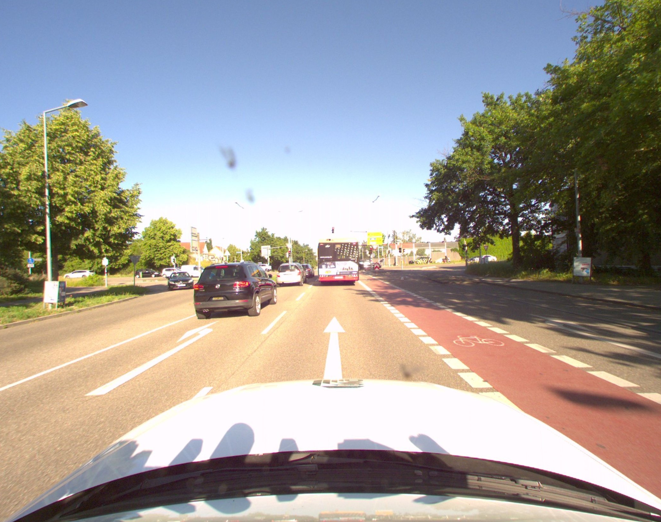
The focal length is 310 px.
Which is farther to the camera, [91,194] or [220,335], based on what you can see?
[91,194]

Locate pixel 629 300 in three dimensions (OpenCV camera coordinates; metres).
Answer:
(9.08, 1.19, 9.28)

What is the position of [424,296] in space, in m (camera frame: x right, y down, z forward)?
(4.09, 1.51, 13.35)

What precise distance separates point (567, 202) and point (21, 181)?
25.6 meters

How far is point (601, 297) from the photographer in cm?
1028

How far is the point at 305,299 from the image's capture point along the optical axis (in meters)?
13.0

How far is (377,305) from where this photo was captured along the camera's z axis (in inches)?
429

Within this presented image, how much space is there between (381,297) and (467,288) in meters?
5.87

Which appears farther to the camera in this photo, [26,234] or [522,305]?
[26,234]

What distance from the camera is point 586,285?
1320cm

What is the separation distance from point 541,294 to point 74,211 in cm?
2001

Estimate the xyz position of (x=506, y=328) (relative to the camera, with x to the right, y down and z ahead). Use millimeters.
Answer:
(3905, 1492, 6830)

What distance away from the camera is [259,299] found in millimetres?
9694

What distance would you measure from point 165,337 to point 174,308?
638 cm

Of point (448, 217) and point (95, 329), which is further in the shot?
point (448, 217)

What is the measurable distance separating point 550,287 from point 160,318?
1569 centimetres

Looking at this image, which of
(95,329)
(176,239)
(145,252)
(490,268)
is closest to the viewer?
(95,329)

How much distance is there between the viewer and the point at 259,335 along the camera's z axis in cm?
675

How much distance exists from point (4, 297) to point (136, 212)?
10.9 metres

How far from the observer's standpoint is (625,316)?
25.1 feet

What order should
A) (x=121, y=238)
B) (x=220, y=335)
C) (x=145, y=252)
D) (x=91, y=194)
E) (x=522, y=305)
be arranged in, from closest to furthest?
(x=220, y=335), (x=522, y=305), (x=91, y=194), (x=121, y=238), (x=145, y=252)

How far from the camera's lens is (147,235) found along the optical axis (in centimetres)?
6530

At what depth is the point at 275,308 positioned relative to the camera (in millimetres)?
10805
